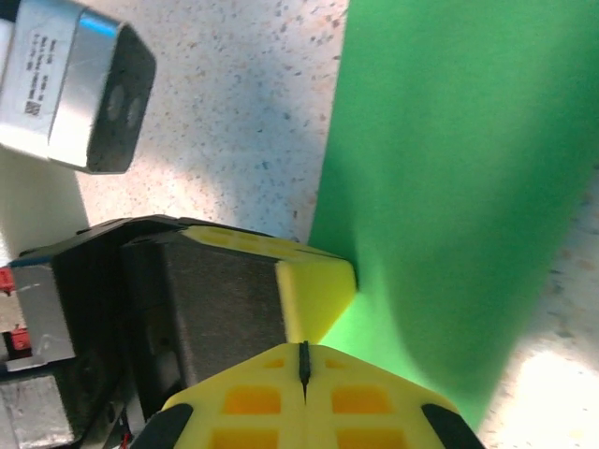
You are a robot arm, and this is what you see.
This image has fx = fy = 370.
Pixel (147, 407) sits 11 cm from the camera.
Pixel (519, 324) lies at a distance from pixel (184, 267) of about 10 cm.
The straight-line distance between pixel (147, 407) and pixel (22, 393) is 4 cm.
The camera sees pixel (184, 267) at a depth of 11 cm.
